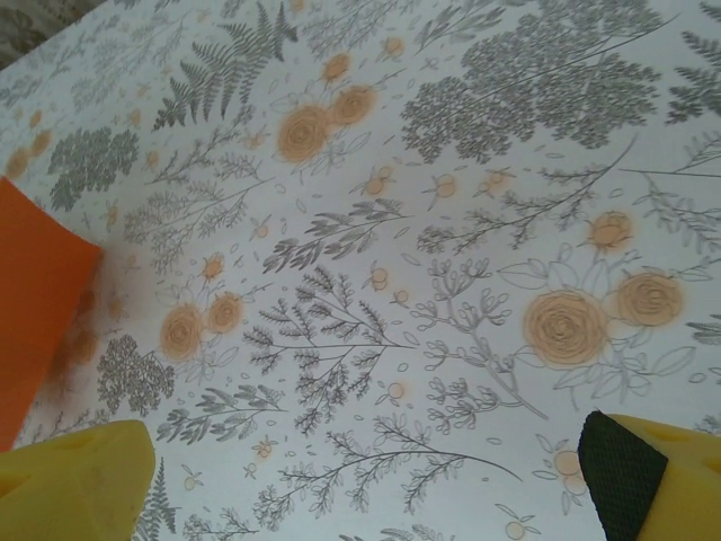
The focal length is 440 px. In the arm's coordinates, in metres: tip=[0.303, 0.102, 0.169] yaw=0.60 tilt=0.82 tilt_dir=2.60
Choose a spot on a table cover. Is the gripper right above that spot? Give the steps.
Table cover: at (407, 233)
Going straight down, the gripper lands at: (488, 413)
Error right in the picture ≈ -0.039 m
Error up in the picture ≈ 0.106 m
Picture right, in the arm's axes = (cos(yaw), sin(yaw)) = (cos(0.60), sin(0.60)) = (0.825, 0.565)
Picture up, in the arm's axes = (-sin(yaw), cos(yaw)) = (-0.565, 0.825)
Move = error right * picture right + error up * picture up = -0.039 * (0.825, 0.565) + 0.106 * (-0.565, 0.825) = (-0.092, 0.065) m
New position = tip + move = (0.303, 0.102) + (-0.092, 0.065) = (0.211, 0.167) m
Length of the move = sqrt((-0.092)^2 + 0.065^2) = 0.113 m
Lined up (within 0.02 m)? 0.113 >= 0.02, so no
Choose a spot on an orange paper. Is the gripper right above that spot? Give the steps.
Orange paper: at (49, 264)
Going straight down, the gripper lands at: (488, 413)
Error right in the picture ≈ -0.309 m
Error up in the picture ≈ 0.111 m
Picture right, in the arm's axes = (cos(yaw), sin(yaw)) = (cos(0.60), sin(0.60)) = (0.825, 0.565)
Picture up, in the arm's axes = (-sin(yaw), cos(yaw)) = (-0.565, 0.825)
Move = error right * picture right + error up * picture up = -0.309 * (0.825, 0.565) + 0.111 * (-0.565, 0.825) = (-0.318, -0.083) m
New position = tip + move = (0.303, 0.102) + (-0.318, -0.083) = (-0.015, 0.019) m
Length of the move = sqrt((-0.318)^2 + (-0.083)^2) = 0.329 m
Lined up (within 0.02 m)? 0.329 >= 0.02, so no
